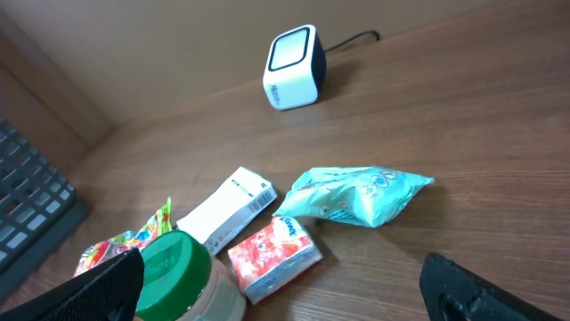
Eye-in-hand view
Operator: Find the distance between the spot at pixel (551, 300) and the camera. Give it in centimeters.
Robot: 17
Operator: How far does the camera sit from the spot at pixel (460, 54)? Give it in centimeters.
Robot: 39
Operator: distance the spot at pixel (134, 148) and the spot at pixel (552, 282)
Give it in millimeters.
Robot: 769
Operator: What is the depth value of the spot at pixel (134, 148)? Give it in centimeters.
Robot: 72
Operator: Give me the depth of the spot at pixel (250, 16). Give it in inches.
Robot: 23
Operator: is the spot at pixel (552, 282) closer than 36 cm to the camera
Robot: yes
